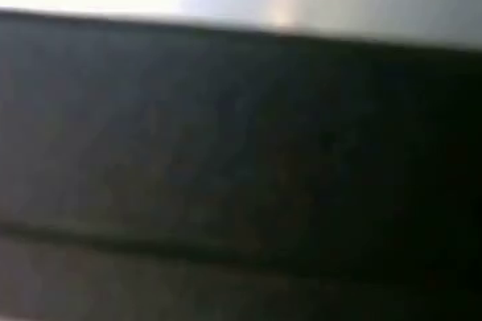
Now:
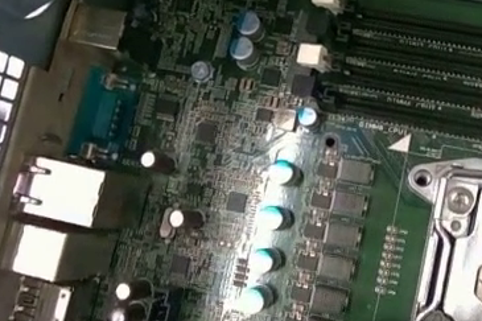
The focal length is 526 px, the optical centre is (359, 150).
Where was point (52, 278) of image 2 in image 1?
out of view
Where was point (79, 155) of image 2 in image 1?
out of view
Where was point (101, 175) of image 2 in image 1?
out of view
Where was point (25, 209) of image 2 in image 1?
out of view
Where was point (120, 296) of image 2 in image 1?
out of view
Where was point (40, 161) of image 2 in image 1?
out of view
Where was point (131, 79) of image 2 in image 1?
out of view
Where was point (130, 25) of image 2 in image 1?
out of view
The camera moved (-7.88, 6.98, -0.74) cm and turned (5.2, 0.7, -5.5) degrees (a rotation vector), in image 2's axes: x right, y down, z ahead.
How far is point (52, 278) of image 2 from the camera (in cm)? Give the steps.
Match in image 1: out of view, so can't triangulate
Estimated depth ≈ 14.9 cm
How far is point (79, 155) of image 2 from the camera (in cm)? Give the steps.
Match in image 1: out of view, so can't triangulate
Estimated depth ≈ 17.4 cm
